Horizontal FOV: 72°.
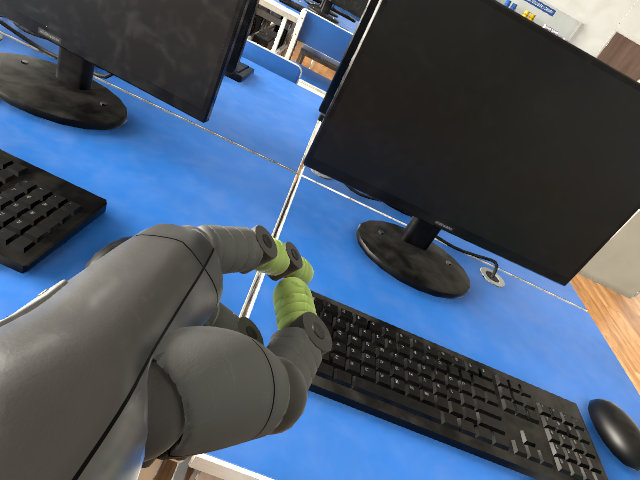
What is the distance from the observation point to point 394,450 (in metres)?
0.451

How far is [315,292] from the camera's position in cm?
56.6

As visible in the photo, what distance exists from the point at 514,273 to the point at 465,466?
55.8cm

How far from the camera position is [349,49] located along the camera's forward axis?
85.2cm

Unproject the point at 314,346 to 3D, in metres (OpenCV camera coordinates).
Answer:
(-0.002, 0.038, 0.155)

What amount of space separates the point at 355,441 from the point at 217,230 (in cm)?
35.9

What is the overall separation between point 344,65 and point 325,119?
0.932 feet

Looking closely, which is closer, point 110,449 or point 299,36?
point 110,449

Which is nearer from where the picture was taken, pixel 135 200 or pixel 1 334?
pixel 1 334

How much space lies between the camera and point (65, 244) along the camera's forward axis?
473mm

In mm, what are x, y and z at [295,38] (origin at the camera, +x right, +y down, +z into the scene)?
(-138, -1134, 2472)

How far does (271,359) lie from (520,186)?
0.652m

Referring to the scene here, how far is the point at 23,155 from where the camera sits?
55.5 cm

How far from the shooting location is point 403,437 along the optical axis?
0.469 meters

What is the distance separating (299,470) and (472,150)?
1.612 ft

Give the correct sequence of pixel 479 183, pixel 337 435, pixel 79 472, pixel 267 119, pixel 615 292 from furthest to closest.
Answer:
1. pixel 615 292
2. pixel 267 119
3. pixel 479 183
4. pixel 337 435
5. pixel 79 472

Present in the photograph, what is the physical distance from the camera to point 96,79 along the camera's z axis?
2.623 ft

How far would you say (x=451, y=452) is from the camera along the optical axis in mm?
481

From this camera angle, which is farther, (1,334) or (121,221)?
(121,221)

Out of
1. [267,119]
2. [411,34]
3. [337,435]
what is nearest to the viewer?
[337,435]

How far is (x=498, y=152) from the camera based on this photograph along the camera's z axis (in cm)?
65.0

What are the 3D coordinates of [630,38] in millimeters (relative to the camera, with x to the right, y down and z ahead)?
(5274, -3423, 7460)

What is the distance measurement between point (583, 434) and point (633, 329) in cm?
307.2
